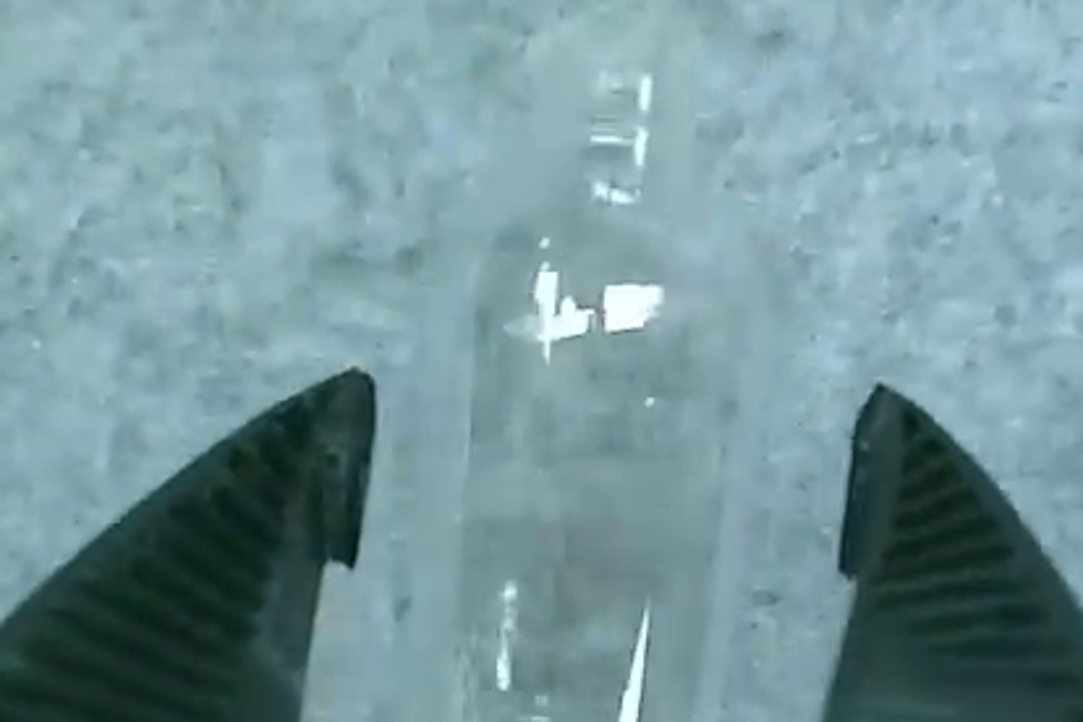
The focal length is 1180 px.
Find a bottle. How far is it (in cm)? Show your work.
Position in the image: (608, 464)
Endpoints: (469, 409), (753, 426)
Span in the image = sqrt((753 - 469)^2 + (426 - 409)^2) = 285 px
Real span ≈ 4.1 cm
Distance = focal length * real span / span in the image = 1180 * 4.1 / 285 = 17.0 cm
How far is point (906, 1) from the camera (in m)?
0.151
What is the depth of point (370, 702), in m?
0.183
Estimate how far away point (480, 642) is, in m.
0.180
